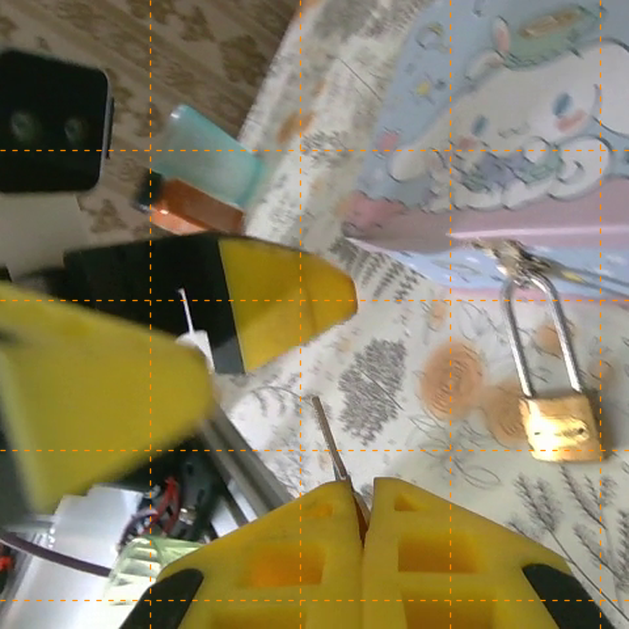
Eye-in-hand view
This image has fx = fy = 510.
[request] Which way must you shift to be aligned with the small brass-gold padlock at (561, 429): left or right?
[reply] right
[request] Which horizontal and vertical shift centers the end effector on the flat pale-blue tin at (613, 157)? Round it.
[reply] right 7 cm; up 5 cm
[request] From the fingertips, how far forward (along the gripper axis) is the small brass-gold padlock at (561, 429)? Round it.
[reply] 8 cm
